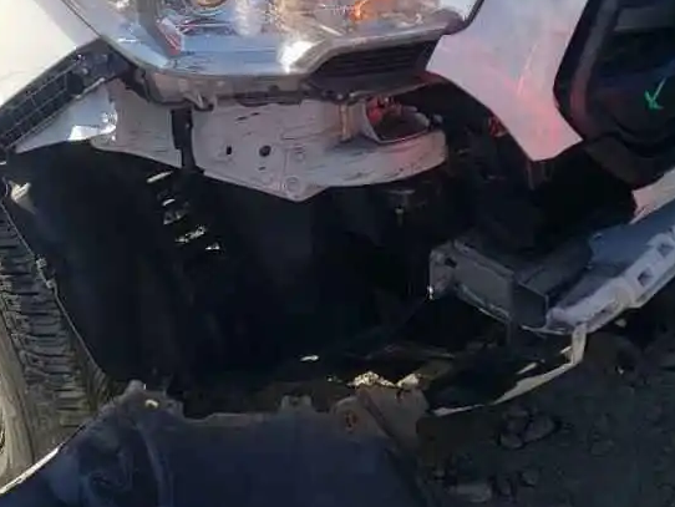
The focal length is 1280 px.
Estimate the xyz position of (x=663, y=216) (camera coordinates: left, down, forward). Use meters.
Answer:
(-0.50, -0.06, 1.99)

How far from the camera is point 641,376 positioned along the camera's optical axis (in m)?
2.92

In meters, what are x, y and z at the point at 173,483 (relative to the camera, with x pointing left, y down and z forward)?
(0.26, 0.37, 2.06)

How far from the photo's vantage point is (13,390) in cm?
212

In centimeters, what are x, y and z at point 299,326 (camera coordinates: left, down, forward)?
(6, 12, 207)

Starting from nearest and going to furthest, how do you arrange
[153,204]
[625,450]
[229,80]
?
1. [229,80]
2. [153,204]
3. [625,450]

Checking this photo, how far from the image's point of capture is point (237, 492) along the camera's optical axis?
2.09 metres

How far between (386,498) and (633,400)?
969mm

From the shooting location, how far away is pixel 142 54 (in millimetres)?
1669

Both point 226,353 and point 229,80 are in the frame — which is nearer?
point 229,80

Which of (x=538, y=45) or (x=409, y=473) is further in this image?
(x=409, y=473)

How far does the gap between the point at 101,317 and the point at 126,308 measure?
4 centimetres

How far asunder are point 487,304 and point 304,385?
0.33 metres

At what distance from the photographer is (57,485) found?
1991 mm

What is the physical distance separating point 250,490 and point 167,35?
2.63 ft

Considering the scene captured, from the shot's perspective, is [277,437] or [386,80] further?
[277,437]

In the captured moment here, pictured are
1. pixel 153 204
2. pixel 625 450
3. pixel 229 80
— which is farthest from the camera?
pixel 625 450

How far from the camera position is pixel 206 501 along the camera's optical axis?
6.80 feet

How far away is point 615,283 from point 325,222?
487 mm

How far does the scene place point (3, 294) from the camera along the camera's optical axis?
202 centimetres

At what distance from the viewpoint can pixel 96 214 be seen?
6.35 feet

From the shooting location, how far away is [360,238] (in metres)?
2.11

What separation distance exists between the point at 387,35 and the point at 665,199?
1.78 feet
